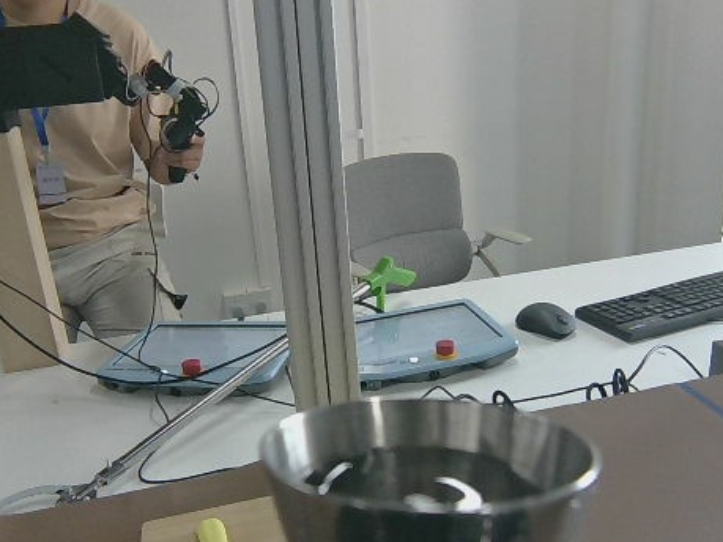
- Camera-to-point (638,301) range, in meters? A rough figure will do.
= 1.3
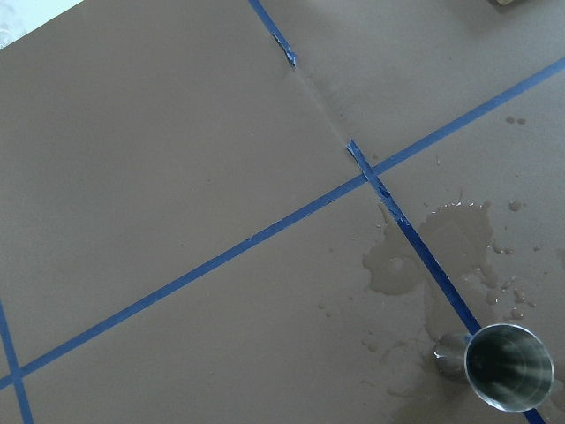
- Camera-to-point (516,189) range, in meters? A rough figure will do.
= 0.4
